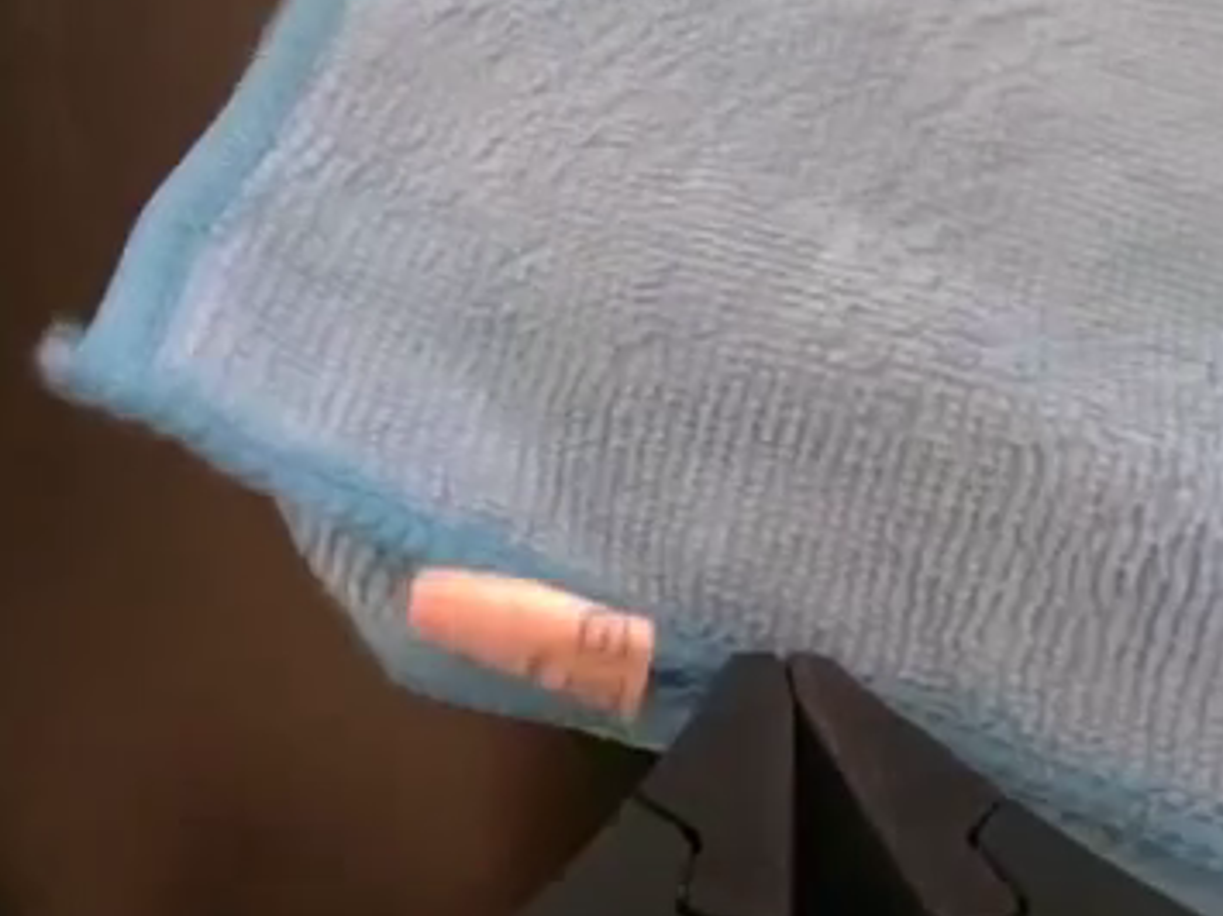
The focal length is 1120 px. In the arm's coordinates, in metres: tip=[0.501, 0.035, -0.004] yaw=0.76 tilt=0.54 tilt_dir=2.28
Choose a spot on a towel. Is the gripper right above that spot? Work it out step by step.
Towel: at (680, 284)
Spot straight below the gripper: (787, 715)
Gap right in the image ≈ -0.010 m
Gap up in the image ≈ 0.043 m
Image right, in the arm's axes = (cos(yaw), sin(yaw)) = (cos(0.76), sin(0.76)) = (0.725, 0.689)
Image up, in the arm's axes = (-sin(yaw), cos(yaw)) = (-0.689, 0.725)
Move = gap right × image right + gap up × image up = -0.010 × (0.725, 0.689) + 0.043 × (-0.689, 0.725) = (-0.037, 0.024) m
Goal = tip + move = (0.501, 0.035) + (-0.037, 0.024) = (0.464, 0.059) m
Distance to move = √((-0.037)² + 0.024²) = 0.044 m
Lined up (within 0.02 m)? 0.044 ≥ 0.02, so no
